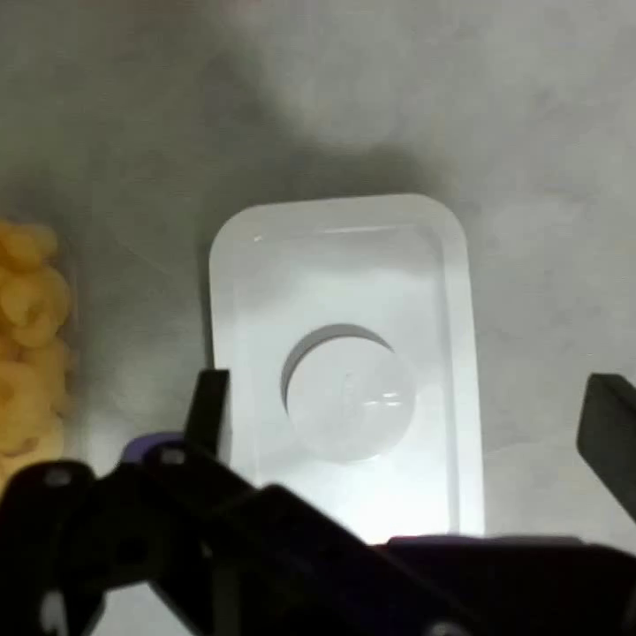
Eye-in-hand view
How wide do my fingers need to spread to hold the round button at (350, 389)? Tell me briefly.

Roughly 58 mm.

